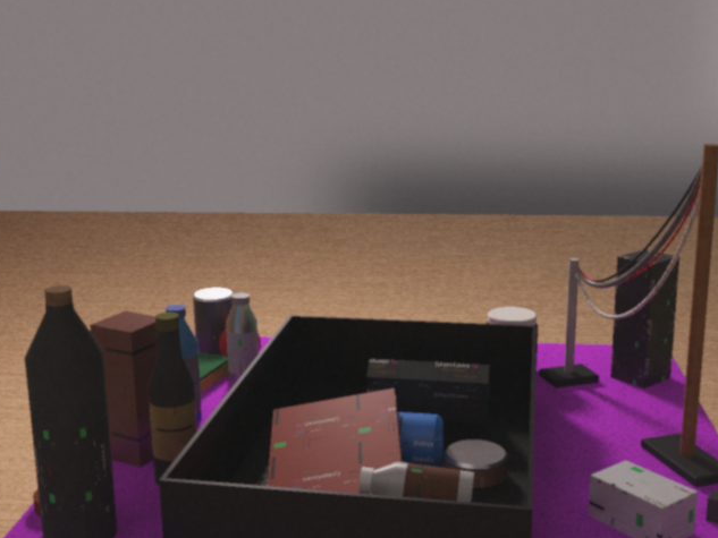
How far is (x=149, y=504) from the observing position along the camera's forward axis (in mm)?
1291

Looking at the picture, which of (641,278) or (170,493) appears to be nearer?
(170,493)

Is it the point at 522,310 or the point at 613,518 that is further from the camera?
the point at 522,310

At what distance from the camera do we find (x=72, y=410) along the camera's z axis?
3.718 ft

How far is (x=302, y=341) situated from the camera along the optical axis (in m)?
1.669

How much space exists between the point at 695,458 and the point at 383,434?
1.427ft

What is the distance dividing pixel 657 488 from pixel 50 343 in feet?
2.382

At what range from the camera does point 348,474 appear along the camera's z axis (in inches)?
48.60

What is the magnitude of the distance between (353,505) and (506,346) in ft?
2.005

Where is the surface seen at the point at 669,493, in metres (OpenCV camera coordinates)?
(0.365, 0.264, 1.195)

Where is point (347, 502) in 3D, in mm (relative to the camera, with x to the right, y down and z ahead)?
(-12, 246, 1063)

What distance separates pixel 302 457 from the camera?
1282 millimetres

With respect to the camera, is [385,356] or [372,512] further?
[385,356]

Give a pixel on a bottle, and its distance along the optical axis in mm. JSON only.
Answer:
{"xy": [170, 396], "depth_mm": 1299}

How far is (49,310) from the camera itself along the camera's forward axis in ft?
3.712

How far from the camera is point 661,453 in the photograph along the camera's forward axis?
1.394 m

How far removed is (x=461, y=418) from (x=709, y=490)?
36.8 centimetres

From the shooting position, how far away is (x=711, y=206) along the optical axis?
1289 millimetres

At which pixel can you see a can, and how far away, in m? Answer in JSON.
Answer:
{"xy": [211, 317], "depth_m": 1.801}
